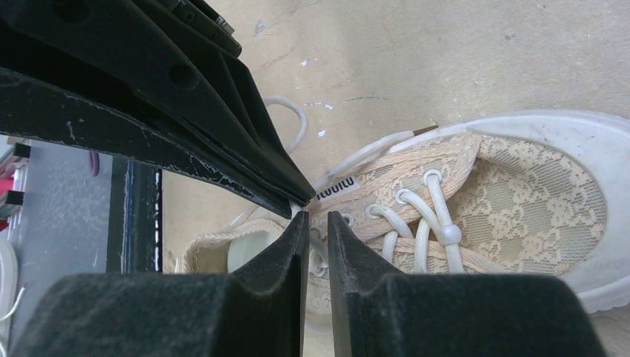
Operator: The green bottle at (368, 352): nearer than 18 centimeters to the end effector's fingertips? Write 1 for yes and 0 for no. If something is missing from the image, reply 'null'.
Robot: null
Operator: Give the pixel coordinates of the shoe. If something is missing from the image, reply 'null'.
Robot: (535, 194)
